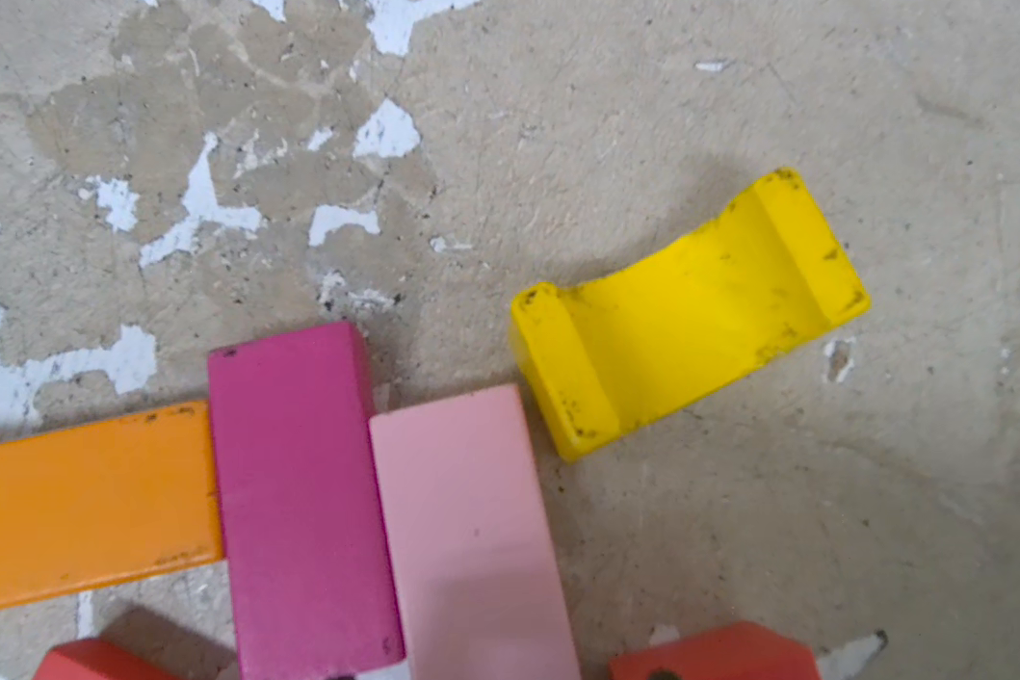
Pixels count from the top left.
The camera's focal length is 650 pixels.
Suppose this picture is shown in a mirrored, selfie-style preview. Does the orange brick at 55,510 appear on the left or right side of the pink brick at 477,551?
right
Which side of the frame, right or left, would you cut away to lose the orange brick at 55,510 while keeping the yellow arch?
left
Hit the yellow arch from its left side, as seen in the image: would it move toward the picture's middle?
no
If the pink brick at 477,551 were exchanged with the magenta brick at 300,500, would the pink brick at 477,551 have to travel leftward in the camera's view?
yes
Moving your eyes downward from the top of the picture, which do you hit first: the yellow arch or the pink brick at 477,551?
the yellow arch
